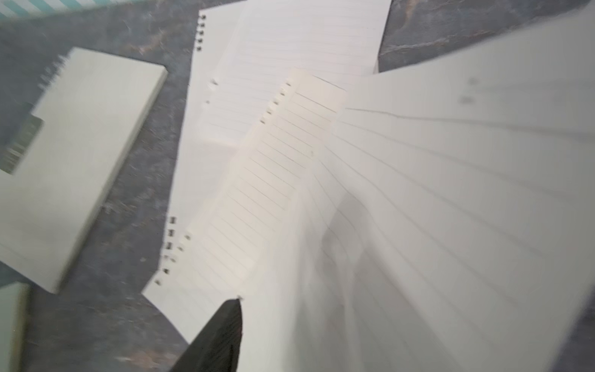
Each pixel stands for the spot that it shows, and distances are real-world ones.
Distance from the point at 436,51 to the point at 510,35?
2.0 in
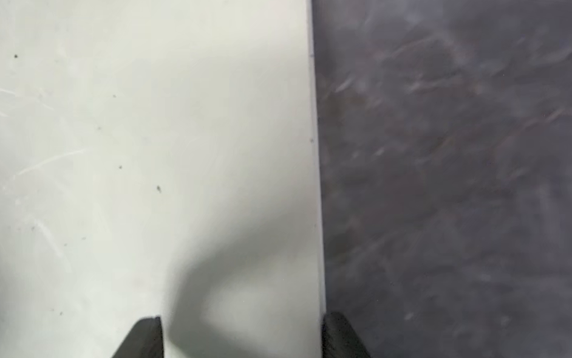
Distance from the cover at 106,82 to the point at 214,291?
2.4 in
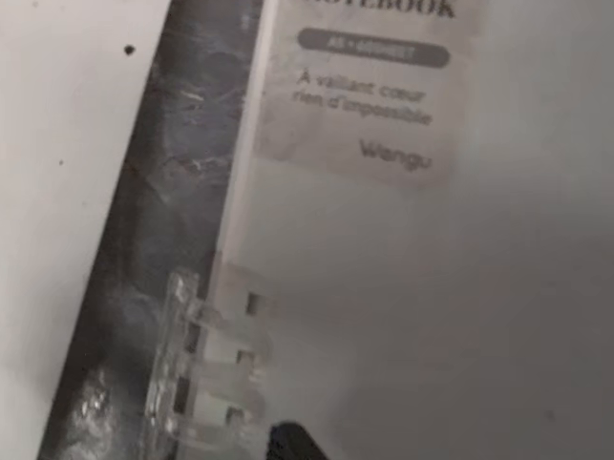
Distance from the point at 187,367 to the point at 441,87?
2.5 in
